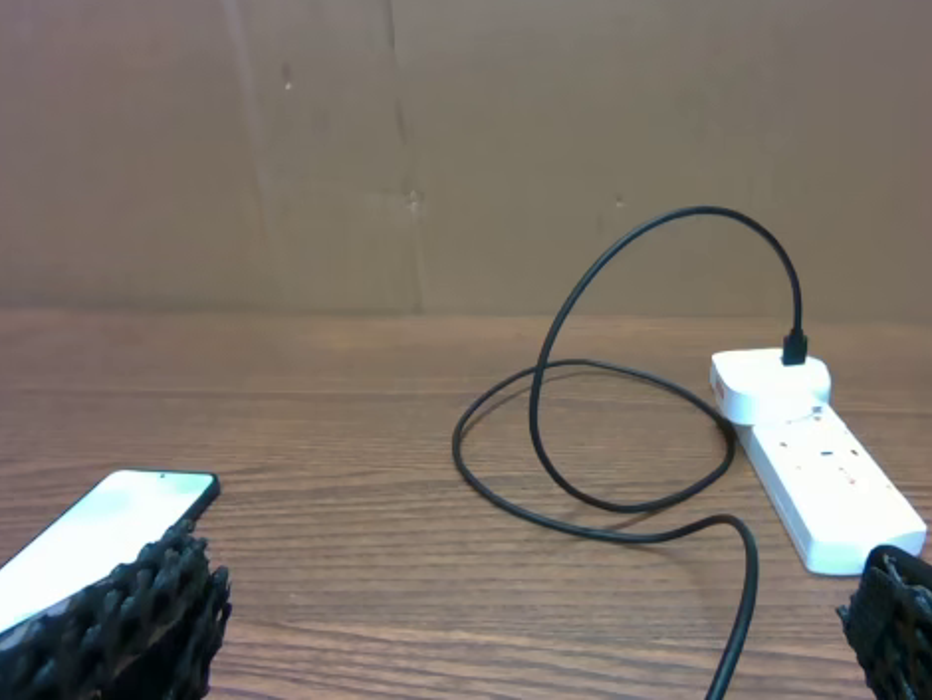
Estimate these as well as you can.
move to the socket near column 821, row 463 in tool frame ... right: 15.7 centimetres, down: 14.8 centimetres, forward: 23.8 centimetres
